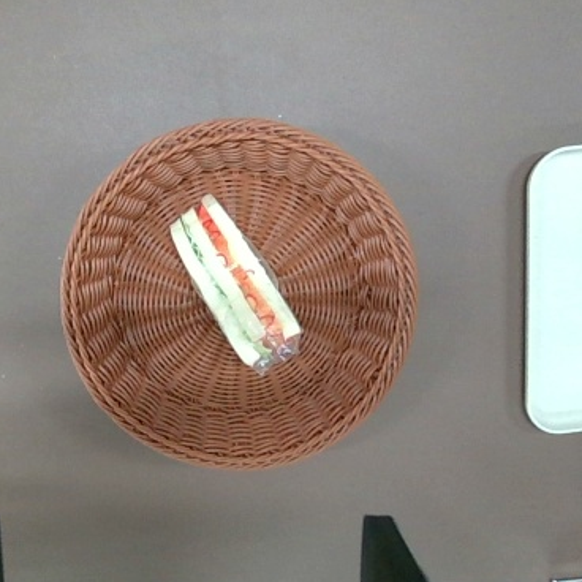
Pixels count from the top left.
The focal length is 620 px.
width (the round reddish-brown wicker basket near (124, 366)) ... 11 inches
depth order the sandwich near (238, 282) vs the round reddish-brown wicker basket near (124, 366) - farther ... the round reddish-brown wicker basket
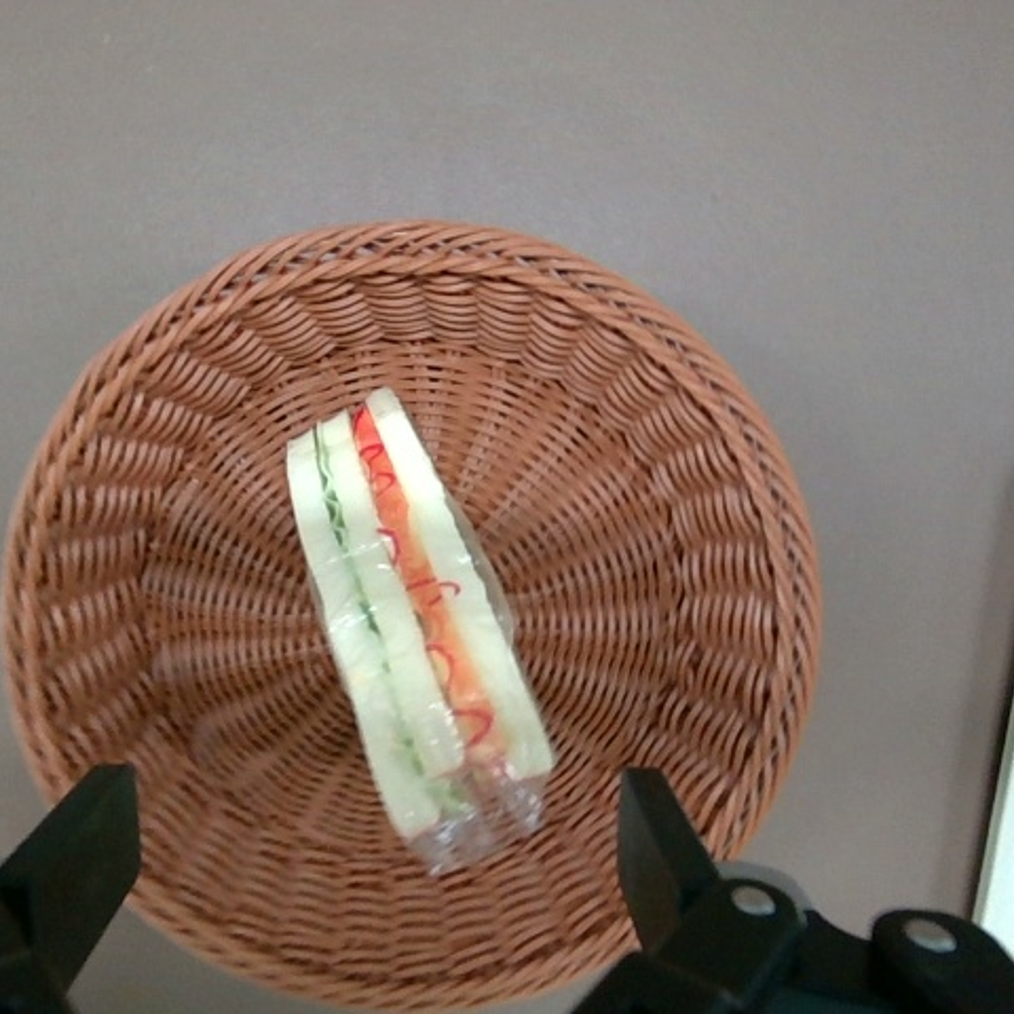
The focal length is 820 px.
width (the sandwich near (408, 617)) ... 2 inches
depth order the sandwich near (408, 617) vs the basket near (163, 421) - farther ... the basket
